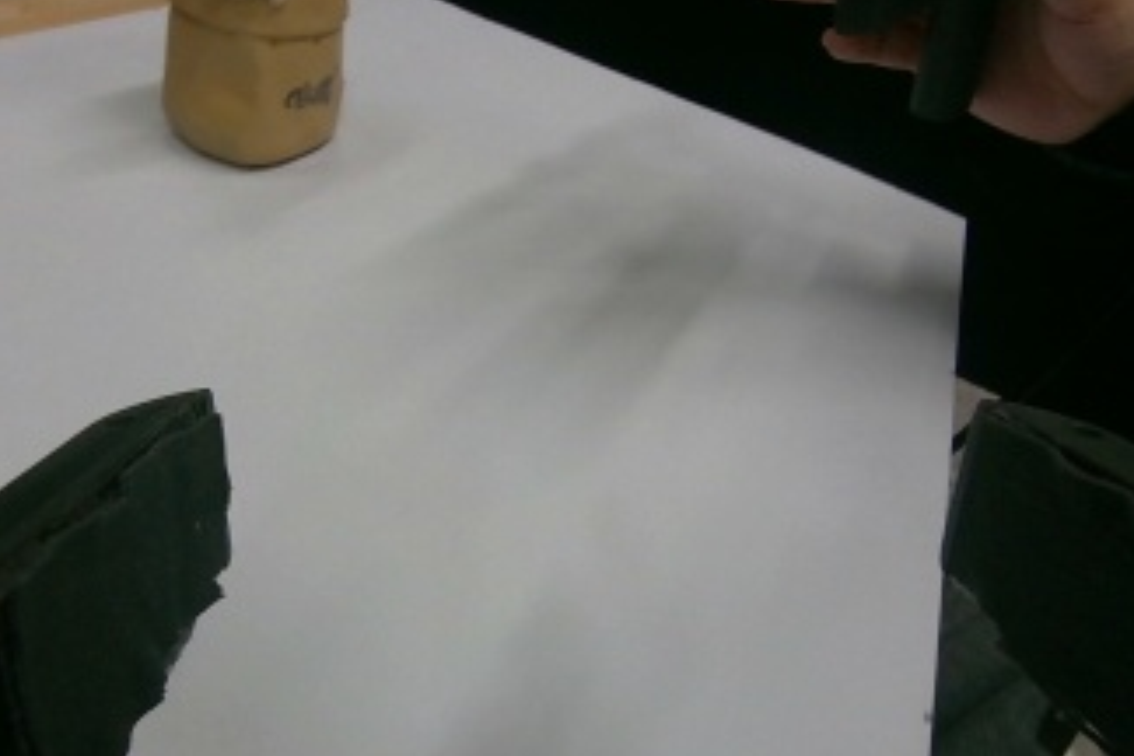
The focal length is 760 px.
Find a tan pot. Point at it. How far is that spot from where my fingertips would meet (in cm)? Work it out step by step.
Where the fingertips would meet: at (583, 442), depth: about 11.2 cm
Tan pot: at (253, 57), depth: about 31.9 cm
Ahead = object depth - fingertip depth = 31.9 - 11.2 = 20.7 cm
Right of the fingertips: about -11.9 cm
Down from the fingertips: about -15.1 cm
Distance = sqrt(ahead^2 + right^2 + down^2) = sqrt(20.7^2 + (-11.9)^2 + (-15.1)^2) = 28.3 cm
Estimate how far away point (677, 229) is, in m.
0.403
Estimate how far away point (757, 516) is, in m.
0.261
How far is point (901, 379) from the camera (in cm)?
34.6
